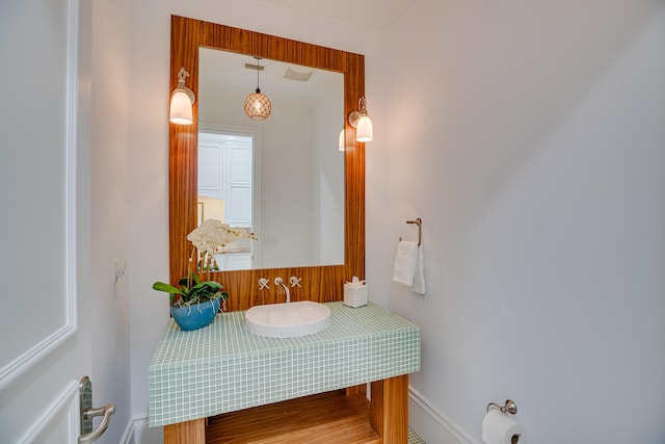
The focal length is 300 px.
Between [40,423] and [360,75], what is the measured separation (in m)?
2.22

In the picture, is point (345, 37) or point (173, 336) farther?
point (345, 37)

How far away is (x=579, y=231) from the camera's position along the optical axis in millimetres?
1029

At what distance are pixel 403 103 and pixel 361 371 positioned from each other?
1.64 m

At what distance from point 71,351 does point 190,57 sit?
1.66m

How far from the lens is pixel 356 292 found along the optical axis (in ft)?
6.25

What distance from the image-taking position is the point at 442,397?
1.69 meters

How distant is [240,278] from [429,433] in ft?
4.71

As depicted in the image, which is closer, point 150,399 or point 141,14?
point 150,399

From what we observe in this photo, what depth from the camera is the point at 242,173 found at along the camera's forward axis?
1.87 meters

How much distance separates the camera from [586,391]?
1.02m

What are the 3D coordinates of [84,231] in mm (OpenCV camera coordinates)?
(-592, 22, 723)

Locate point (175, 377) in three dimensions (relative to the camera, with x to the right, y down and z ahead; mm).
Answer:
(-605, 599, 1161)

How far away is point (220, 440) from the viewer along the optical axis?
1470 mm

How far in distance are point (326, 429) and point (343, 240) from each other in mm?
1096

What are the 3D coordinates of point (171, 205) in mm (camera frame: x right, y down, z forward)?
(-907, -94, 1708)

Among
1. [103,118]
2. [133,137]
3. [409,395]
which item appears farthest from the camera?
[409,395]

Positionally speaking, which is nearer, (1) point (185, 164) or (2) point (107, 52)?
(2) point (107, 52)

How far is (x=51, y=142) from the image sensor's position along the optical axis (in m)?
0.60

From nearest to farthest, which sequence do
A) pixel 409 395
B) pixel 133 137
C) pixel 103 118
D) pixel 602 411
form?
pixel 602 411, pixel 103 118, pixel 133 137, pixel 409 395

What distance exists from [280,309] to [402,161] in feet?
4.02

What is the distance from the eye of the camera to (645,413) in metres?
0.87

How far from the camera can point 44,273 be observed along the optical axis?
569 millimetres
